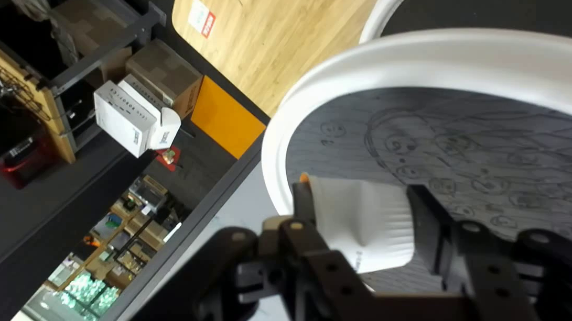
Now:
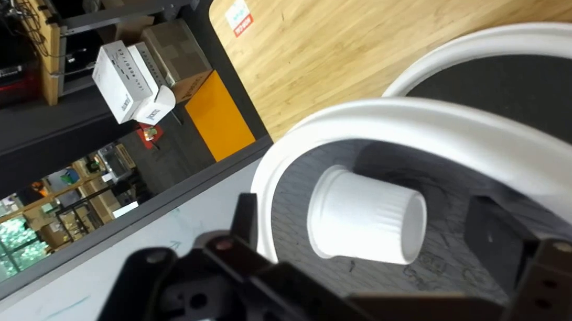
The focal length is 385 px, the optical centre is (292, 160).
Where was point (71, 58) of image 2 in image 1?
[72, 114]
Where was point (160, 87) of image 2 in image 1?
[161, 110]
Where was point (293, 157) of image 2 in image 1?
[289, 132]
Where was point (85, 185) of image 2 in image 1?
[130, 224]
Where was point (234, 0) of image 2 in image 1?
[191, 4]
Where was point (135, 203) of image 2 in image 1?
[179, 224]
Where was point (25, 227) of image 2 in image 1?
[92, 279]
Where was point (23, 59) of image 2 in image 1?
[30, 130]
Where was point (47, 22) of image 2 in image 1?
[37, 88]
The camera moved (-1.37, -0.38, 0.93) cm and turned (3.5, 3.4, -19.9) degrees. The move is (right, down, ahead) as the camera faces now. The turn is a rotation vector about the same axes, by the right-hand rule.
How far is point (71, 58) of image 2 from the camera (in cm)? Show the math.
Same point in image 1: (72, 114)
Lens distortion: small
Without the rotation = (72, 114) rotated by (-3.5, -3.4, 19.9) degrees = (70, 58)
Parallax in x = 70 − 71 = -1 px, too small to triangulate
Depth by eye ≈ 178.4 cm
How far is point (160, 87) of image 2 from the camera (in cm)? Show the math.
Same point in image 1: (161, 110)
Lens distortion: small
Without the rotation = (161, 110) rotated by (-3.5, -3.4, 19.9) degrees = (158, 87)
Parallax in x = 158 − 160 = -2 px, too small to triangulate
Depth by eye ≈ 200.6 cm
